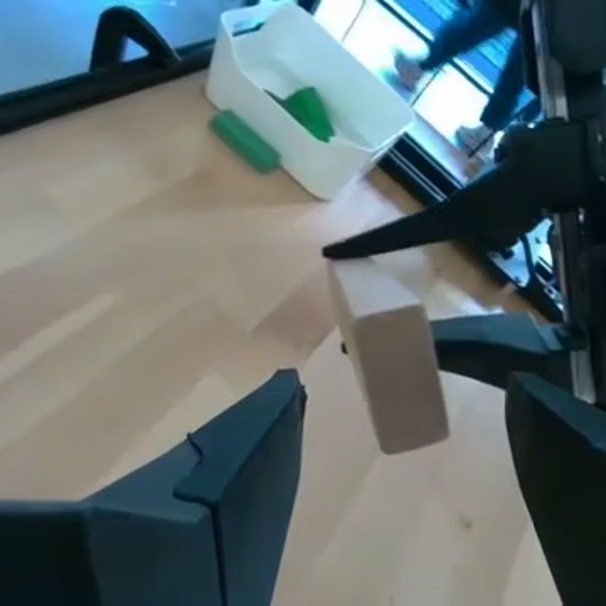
Measured only along the gripper's pointing direction, how far away from the fingertips is the wood block at (381, 313)? (Unit: meters) Just the number.

0.016

How much left-right adjustment before the fingers are lined up with the wood block at (381, 313)? (Unit: meters) Just the number. Count right as positive.

-0.003

